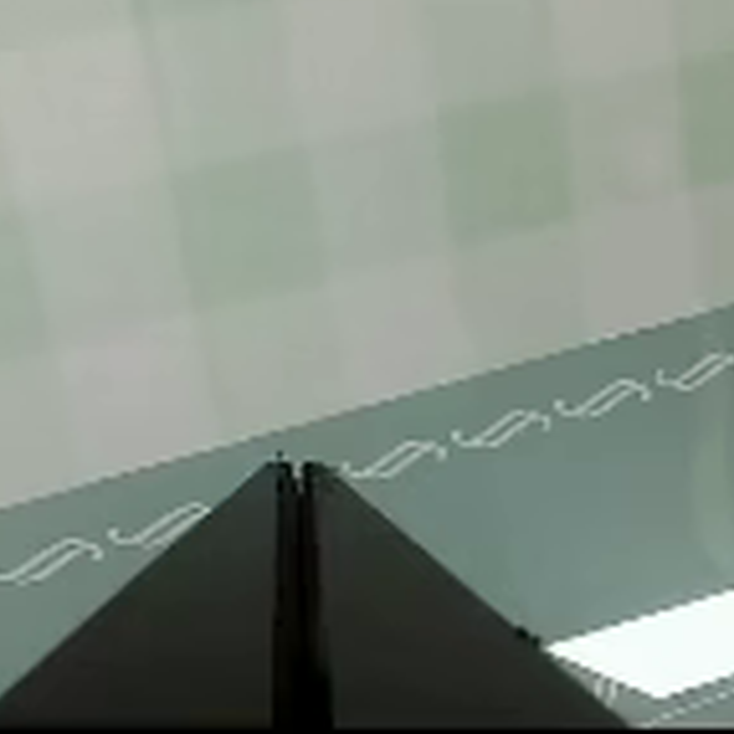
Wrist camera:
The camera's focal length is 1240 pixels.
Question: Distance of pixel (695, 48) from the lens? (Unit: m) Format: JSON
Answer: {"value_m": 0.366}

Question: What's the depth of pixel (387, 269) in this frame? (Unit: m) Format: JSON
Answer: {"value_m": 0.350}

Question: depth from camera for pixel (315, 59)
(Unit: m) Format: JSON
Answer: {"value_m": 0.329}

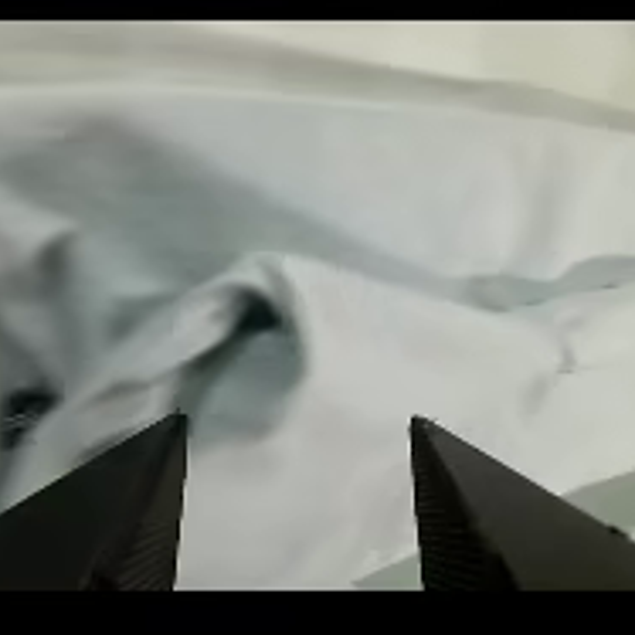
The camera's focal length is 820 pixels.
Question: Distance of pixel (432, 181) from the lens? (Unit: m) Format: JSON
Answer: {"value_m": 0.267}

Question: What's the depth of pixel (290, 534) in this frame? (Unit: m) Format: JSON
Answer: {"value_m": 0.303}

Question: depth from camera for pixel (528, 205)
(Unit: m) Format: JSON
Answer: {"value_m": 0.304}

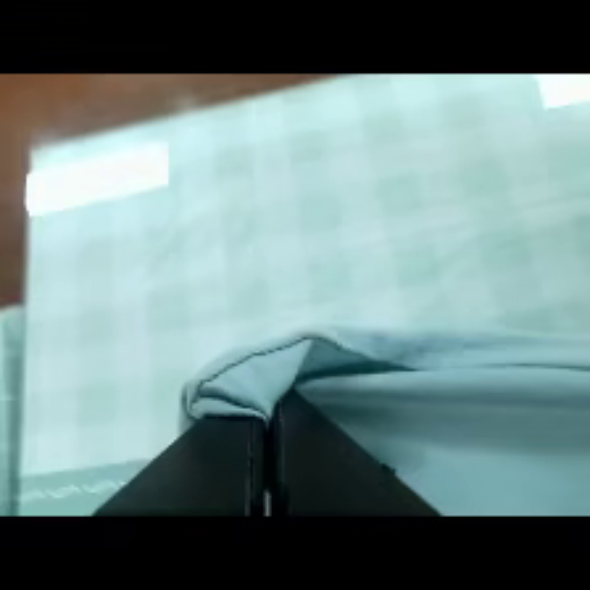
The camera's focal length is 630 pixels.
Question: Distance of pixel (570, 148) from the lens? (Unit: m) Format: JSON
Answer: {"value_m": 0.571}

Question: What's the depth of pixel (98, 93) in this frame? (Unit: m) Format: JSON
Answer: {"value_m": 0.713}

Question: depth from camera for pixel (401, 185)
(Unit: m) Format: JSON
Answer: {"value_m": 0.595}

